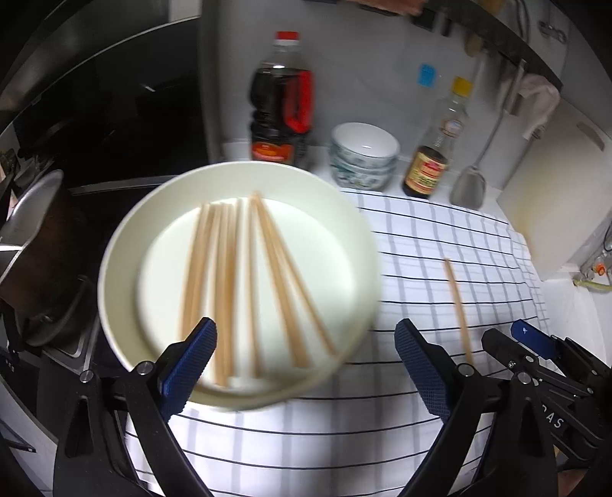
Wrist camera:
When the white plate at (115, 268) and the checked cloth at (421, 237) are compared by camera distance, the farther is the checked cloth.
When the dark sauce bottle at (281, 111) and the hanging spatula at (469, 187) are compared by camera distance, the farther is the hanging spatula.
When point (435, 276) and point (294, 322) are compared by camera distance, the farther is point (435, 276).
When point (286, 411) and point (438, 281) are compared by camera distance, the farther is point (438, 281).
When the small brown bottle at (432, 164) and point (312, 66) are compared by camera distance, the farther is the small brown bottle at (432, 164).
